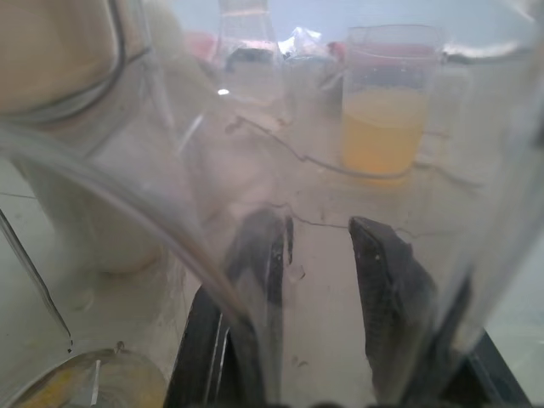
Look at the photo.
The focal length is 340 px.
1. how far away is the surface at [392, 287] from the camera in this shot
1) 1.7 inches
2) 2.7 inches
2) 2.7 inches
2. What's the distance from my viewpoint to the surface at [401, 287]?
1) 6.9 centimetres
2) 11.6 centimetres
1) 6.9 centimetres
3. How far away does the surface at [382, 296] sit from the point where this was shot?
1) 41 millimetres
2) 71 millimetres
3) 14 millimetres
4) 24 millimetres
2) 71 millimetres
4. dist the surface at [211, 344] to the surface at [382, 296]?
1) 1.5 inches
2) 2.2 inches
1) 1.5 inches
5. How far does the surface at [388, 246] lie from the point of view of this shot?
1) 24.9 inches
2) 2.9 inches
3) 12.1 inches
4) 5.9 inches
2) 2.9 inches
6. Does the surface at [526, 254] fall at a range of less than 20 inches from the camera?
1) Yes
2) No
1) Yes
